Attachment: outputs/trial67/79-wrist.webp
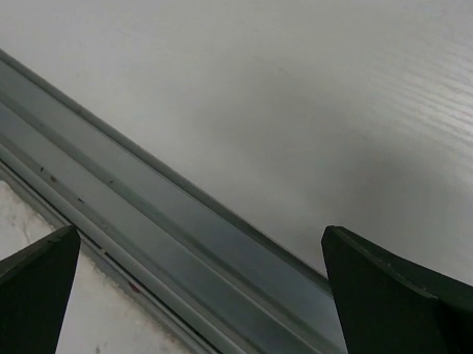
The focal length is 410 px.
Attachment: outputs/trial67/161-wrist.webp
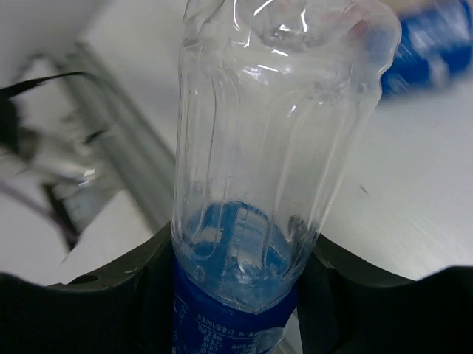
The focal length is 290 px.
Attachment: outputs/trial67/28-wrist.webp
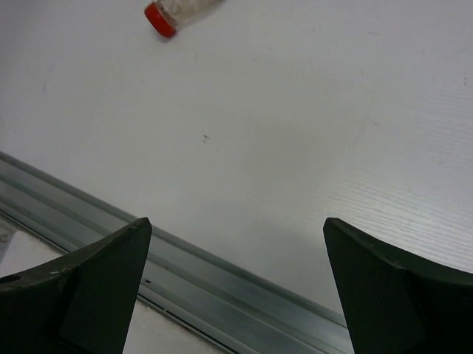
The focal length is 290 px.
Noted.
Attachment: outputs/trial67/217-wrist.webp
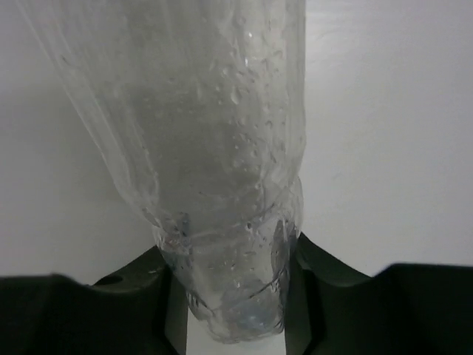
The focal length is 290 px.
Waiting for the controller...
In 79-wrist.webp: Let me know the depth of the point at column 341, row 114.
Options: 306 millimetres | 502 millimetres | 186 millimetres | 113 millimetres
186 millimetres
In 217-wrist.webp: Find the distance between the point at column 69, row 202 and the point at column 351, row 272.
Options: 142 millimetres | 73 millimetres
142 millimetres
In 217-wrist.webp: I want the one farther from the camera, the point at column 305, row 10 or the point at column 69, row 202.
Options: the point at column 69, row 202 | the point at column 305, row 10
the point at column 69, row 202
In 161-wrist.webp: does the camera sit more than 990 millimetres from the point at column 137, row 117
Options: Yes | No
No
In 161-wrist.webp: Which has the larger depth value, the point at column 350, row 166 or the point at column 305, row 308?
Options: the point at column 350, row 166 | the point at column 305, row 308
the point at column 350, row 166
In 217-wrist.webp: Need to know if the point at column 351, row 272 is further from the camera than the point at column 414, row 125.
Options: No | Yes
No
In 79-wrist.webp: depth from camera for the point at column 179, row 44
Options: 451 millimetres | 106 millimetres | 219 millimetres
219 millimetres
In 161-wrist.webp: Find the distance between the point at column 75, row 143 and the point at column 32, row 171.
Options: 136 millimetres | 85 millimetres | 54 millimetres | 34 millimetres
85 millimetres
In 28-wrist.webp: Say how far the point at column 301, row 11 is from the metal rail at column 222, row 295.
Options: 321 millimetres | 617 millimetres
321 millimetres
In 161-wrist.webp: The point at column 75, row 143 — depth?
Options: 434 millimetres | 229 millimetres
434 millimetres
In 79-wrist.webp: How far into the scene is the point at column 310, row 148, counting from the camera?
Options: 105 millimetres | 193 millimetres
193 millimetres
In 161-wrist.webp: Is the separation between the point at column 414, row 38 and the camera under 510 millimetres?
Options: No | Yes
Yes
